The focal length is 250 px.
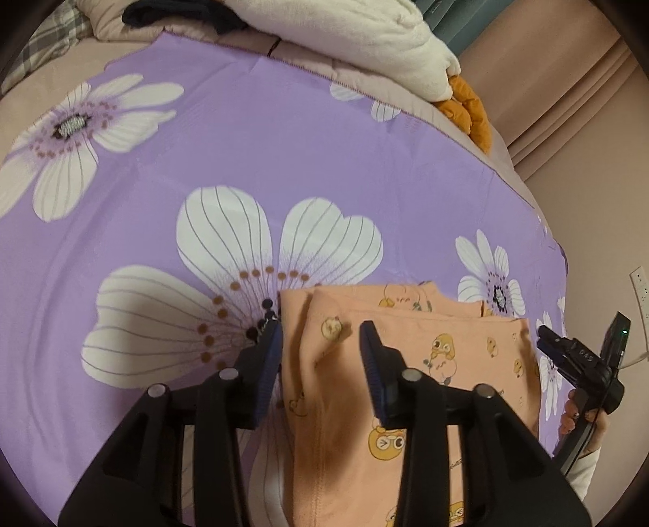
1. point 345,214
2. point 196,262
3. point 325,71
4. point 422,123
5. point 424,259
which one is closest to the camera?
point 196,262

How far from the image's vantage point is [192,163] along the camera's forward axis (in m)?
0.168

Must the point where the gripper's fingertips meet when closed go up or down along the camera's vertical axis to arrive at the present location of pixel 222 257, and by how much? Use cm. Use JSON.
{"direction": "up", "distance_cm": 4.0}

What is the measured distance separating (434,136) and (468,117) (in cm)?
27.4

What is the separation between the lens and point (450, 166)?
37.7cm

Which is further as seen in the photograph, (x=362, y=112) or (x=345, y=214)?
(x=362, y=112)

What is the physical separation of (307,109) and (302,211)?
0.181m

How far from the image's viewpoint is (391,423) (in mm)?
68

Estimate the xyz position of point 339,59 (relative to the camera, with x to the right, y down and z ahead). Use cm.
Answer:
(2.3, -33.7, 30.4)

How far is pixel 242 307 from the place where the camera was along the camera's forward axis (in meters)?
0.141

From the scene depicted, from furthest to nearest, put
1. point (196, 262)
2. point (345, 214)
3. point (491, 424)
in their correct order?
point (345, 214), point (196, 262), point (491, 424)

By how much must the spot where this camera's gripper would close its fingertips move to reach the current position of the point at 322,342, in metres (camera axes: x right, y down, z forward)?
(-0.001, 0.011, 0.012)

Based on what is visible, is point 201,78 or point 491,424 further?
point 201,78

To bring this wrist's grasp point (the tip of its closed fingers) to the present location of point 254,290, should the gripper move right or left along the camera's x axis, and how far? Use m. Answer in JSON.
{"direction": "left", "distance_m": 0.044}

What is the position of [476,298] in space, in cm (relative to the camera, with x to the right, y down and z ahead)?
(19.2, 4.3, 27.3)

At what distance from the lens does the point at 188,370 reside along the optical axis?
0.360 feet

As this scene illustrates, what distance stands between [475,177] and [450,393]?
0.453m

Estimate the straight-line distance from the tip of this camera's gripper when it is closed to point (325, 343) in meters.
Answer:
0.017

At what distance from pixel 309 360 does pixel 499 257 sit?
410mm

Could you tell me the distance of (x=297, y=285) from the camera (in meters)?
0.167

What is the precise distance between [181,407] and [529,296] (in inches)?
22.49

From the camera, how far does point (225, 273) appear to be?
0.478 ft

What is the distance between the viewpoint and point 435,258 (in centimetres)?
26.3

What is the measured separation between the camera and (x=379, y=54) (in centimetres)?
28.2

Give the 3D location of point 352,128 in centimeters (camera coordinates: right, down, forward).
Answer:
(3.7, -19.1, 30.8)

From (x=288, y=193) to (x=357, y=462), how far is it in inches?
7.93
